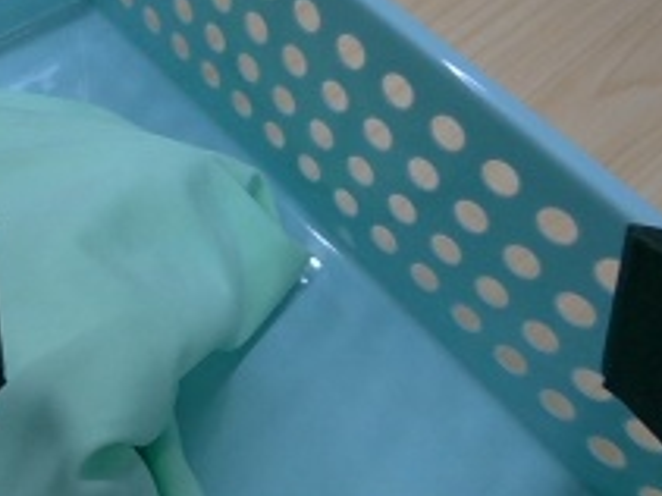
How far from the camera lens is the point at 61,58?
0.226 metres

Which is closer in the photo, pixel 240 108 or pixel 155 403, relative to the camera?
pixel 155 403

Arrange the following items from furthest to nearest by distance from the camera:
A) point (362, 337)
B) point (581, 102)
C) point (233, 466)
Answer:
point (581, 102) → point (362, 337) → point (233, 466)

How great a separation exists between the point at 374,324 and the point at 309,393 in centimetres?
2.9

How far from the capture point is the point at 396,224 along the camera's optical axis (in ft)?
0.609

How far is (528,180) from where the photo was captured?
5.76 inches

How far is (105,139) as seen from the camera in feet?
0.541

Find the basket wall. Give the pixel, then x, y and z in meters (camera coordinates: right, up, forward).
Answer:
(400, 142), at (0.016, 0.026, 0.167)

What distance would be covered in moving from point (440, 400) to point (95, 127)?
0.396 feet

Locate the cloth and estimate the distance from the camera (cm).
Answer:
(67, 284), 13.3 cm

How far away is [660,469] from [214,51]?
15.8 centimetres

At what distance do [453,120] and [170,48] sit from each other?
4.34 inches

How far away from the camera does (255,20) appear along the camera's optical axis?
0.585 feet

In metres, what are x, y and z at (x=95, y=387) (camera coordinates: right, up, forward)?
(-0.045, -0.026, 0.126)

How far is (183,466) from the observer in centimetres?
15.8

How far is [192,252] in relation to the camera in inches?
6.18

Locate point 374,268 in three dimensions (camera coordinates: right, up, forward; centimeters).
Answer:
(1.2, -0.6, 20.4)

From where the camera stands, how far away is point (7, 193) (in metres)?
0.147

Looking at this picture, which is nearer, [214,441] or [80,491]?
[80,491]
